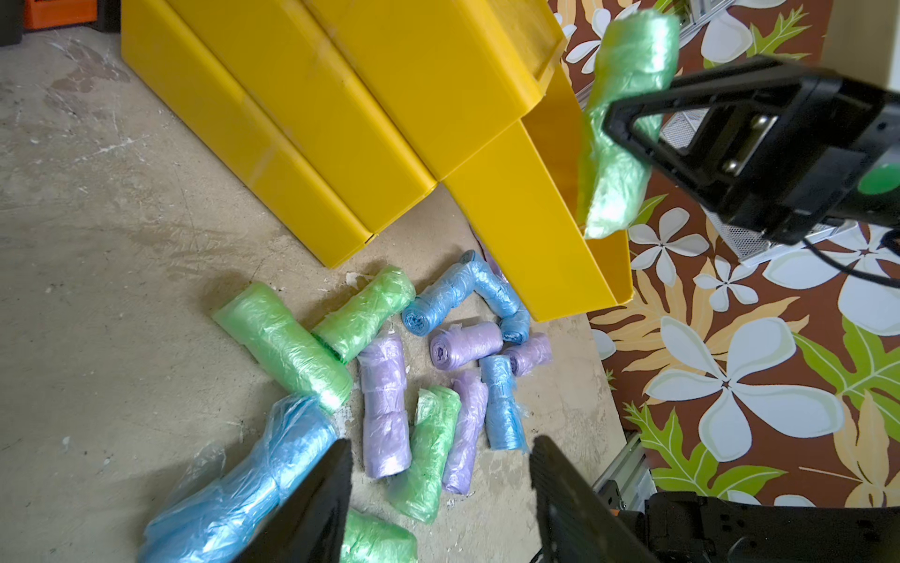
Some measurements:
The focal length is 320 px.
How wide is the lilac roll at [382, 362] from the gripper's point of view?
3.3 centimetres

Which has the lower depth value, the blue roll at [504, 427] or the lilac roll at [382, 362]?
the lilac roll

How far are the lilac roll at [382, 362] and the green roll at [258, 321] from each other?
10.1 centimetres

The green roll at [258, 321] is how far from the camera?
21.3 centimetres

Roughly how long would you say the green roll at [258, 321] is?
10.2 centimetres

